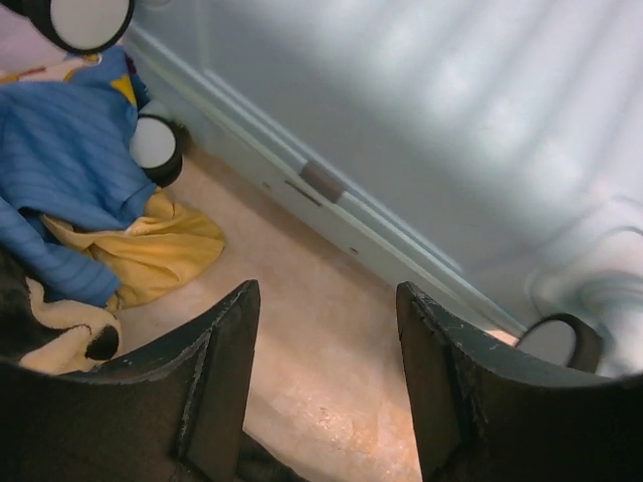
For alignment with the wheel at pixel (154,146), what lateral step should the arm take? No need to be exact. left: 15 centimeters
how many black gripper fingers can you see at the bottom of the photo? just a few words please two fingers
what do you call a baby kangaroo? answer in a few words a joey
How far past the fingertips, in the pointing direction, is the wheel at pixel (154,146)? No need to be exact. about 19 centimeters
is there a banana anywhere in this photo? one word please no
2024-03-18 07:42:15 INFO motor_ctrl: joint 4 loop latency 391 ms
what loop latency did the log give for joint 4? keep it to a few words 391 ms
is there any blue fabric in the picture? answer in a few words yes, there is
